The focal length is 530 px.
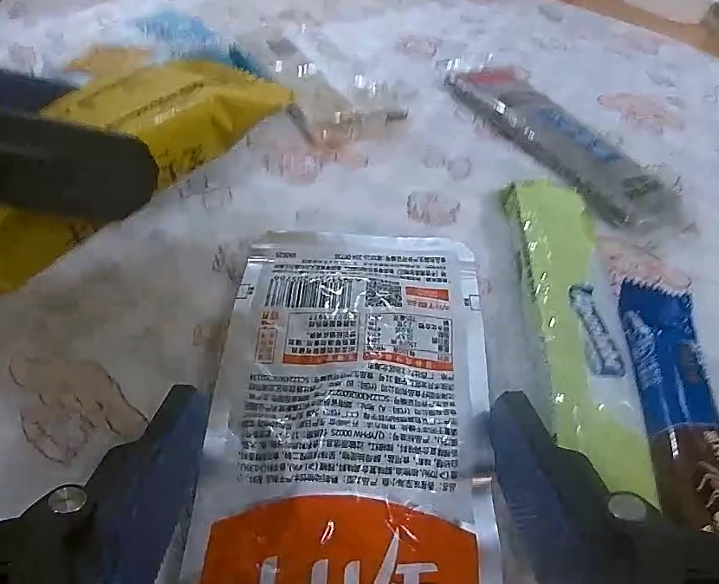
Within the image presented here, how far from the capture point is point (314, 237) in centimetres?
17.2

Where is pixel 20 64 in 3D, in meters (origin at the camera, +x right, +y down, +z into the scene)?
(-0.198, -0.130, 0.244)

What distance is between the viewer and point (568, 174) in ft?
0.663

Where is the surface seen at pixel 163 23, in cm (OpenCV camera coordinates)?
(-9.1, -12.4, 21.4)

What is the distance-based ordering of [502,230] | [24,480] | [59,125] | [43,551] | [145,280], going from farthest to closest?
[502,230], [145,280], [24,480], [59,125], [43,551]

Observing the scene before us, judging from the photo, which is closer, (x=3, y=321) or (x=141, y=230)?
(x=3, y=321)

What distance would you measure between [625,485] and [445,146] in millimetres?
156

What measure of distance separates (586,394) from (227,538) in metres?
0.094

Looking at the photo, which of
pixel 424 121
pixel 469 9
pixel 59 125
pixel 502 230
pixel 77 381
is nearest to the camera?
pixel 59 125

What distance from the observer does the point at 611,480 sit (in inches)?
4.44

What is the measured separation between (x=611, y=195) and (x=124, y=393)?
18.3 cm

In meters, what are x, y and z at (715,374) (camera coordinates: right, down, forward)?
(0.117, 0.029, 0.146)

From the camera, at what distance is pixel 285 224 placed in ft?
0.602

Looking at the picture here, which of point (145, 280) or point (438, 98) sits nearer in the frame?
point (145, 280)

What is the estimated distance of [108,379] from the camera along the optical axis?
139 millimetres

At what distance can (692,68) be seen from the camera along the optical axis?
306 mm

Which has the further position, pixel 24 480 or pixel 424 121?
pixel 424 121

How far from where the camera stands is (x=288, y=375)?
0.135 m

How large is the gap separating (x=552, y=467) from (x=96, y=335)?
0.427ft

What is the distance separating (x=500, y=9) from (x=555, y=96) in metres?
0.130

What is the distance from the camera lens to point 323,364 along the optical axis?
0.137 m

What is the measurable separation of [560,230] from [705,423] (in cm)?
7.9

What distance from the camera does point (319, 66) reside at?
0.815ft
